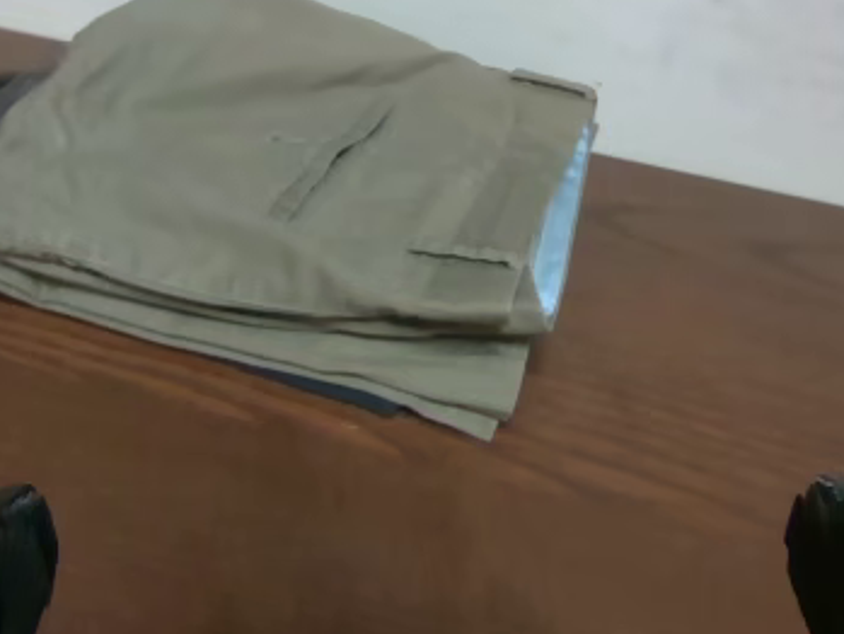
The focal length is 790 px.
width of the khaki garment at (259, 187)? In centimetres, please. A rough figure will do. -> The khaki garment at (259, 187): about 26 centimetres.
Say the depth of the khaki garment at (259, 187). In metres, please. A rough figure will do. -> Depth: 0.37 metres.
